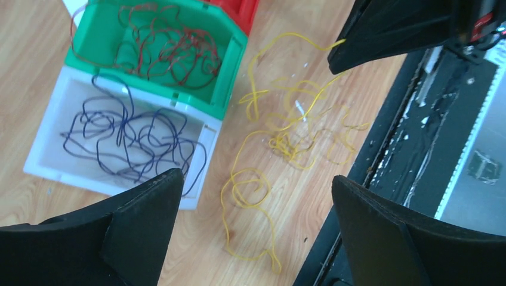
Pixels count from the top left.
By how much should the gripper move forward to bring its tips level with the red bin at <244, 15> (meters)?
About 0.272 metres, forward only.
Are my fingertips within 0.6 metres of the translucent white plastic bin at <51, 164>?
yes
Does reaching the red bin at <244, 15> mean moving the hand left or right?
My answer: left.
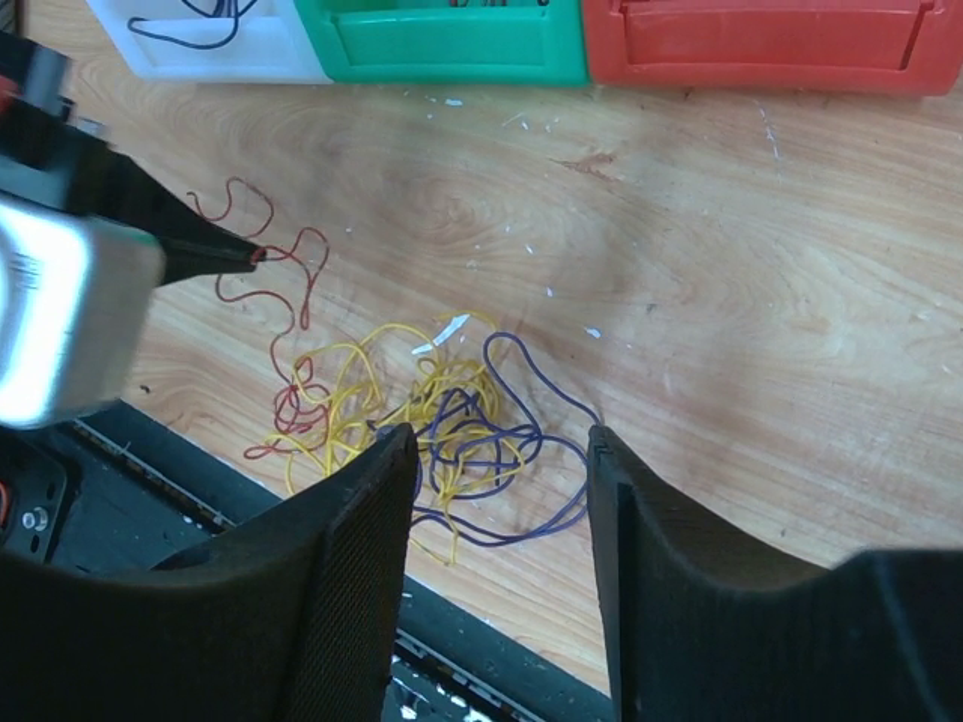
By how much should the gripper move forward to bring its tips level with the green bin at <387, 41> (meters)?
About 0.185 metres, forward only.
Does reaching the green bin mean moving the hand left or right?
My answer: left.
